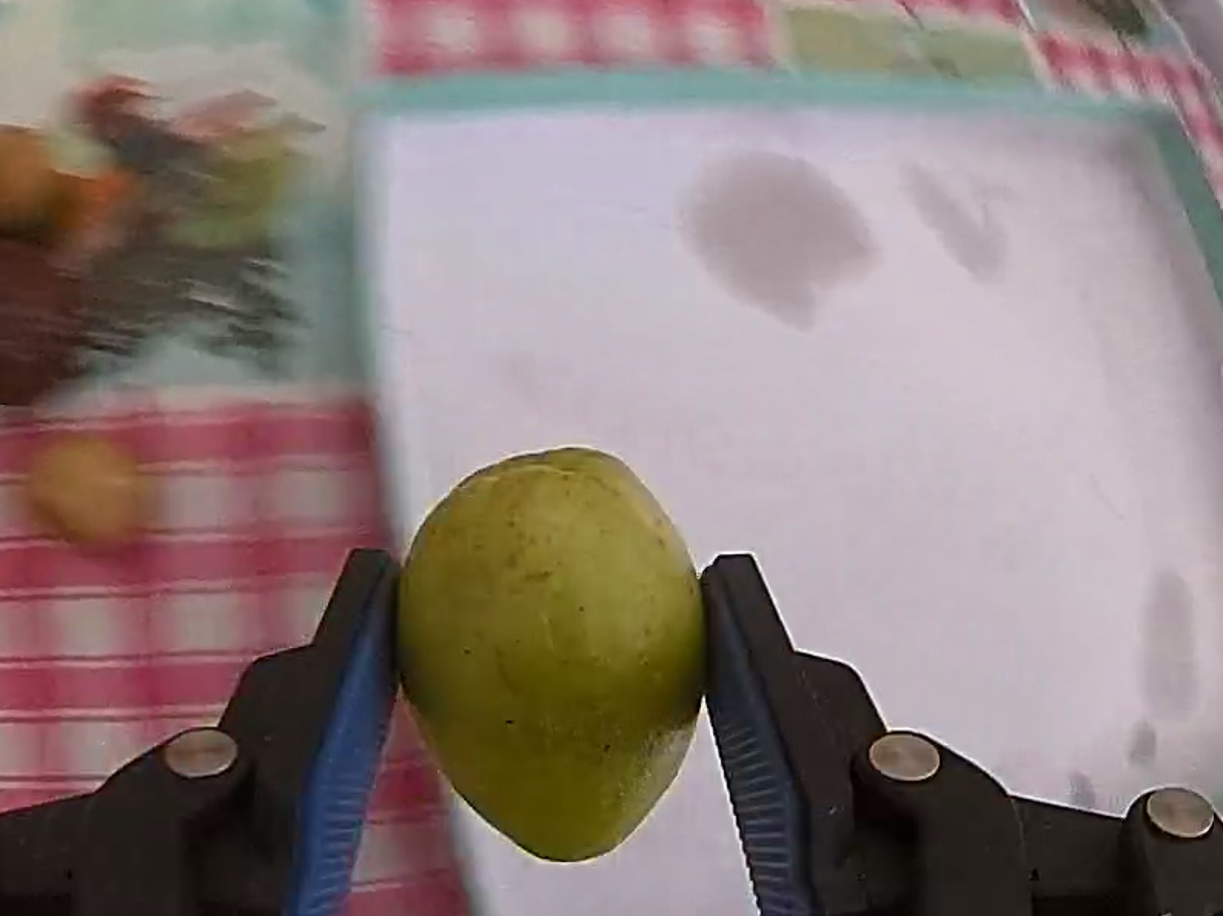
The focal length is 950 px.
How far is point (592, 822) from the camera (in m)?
0.10
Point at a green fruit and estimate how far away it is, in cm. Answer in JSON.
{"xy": [544, 601], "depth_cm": 9.8}
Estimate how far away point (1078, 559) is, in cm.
24.0
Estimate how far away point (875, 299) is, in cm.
25.5
